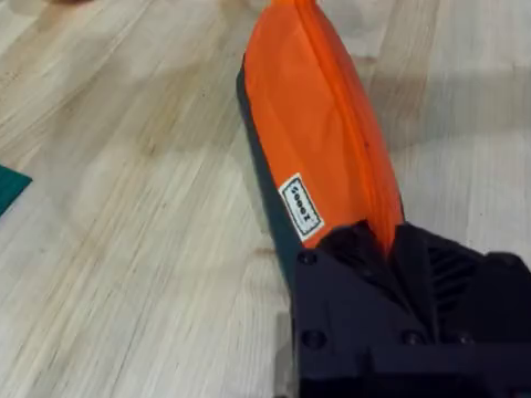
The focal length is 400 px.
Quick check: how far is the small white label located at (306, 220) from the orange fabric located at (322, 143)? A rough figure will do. About 0.04 metres apart.
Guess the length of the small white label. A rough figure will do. Around 0.03 metres long.
